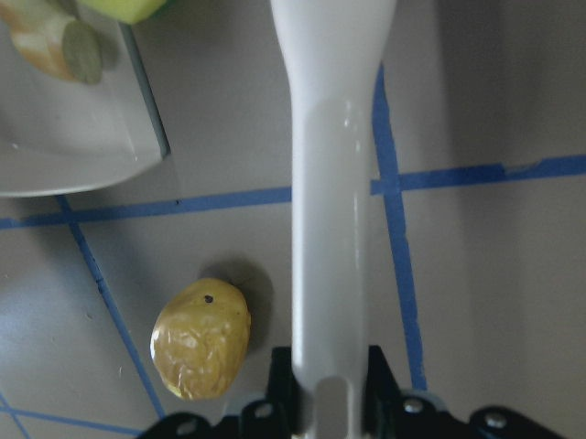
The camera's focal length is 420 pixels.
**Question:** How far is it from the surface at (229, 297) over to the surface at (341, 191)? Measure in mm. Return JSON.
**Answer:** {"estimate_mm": 165}

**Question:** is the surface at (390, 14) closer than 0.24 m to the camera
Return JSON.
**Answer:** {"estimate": true}

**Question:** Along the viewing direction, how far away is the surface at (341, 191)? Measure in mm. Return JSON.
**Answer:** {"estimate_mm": 120}

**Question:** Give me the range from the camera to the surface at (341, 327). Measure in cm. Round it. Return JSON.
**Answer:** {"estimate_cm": 13}

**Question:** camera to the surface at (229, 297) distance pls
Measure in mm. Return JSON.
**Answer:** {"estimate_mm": 264}

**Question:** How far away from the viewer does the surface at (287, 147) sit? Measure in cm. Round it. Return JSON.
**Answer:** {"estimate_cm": 23}

